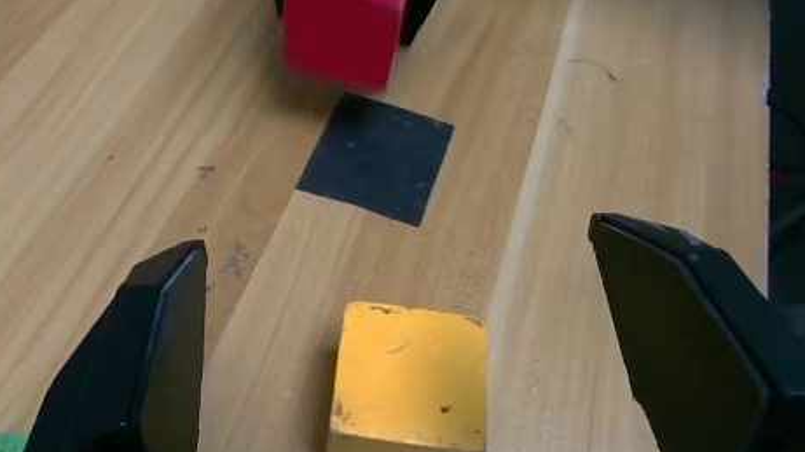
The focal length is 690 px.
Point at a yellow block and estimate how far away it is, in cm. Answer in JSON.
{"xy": [407, 390], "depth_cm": 17.9}
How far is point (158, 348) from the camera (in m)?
0.090
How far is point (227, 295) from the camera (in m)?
0.236
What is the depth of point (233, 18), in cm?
31.7
